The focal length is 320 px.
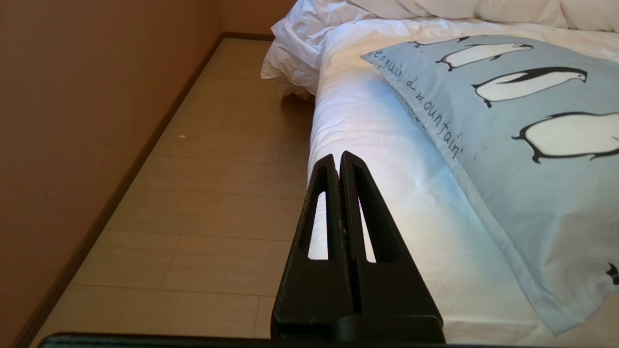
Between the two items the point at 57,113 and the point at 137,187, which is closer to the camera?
the point at 57,113

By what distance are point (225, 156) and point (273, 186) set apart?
28.4cm

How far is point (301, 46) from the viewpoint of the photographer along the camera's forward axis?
3.523 feet

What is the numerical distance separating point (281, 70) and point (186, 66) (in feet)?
2.674

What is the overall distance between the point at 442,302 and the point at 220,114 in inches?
57.73

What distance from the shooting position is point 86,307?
0.887m

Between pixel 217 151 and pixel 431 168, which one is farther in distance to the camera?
pixel 217 151

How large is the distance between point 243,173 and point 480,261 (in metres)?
1.043

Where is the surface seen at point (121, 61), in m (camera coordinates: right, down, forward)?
(-0.697, -0.430, 1.141)

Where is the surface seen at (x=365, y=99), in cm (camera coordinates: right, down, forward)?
(11.6, -16.5, 65.8)

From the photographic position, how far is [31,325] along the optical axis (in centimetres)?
82.1

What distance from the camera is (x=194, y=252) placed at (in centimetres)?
102.9

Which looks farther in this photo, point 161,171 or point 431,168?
point 161,171

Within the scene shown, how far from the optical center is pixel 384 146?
54.1cm

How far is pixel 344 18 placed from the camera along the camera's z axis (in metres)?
1.015

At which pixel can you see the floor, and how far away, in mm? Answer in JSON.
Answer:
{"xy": [232, 160], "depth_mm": 1358}

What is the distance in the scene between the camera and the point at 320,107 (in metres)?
0.696

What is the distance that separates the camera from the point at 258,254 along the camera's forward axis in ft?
3.391
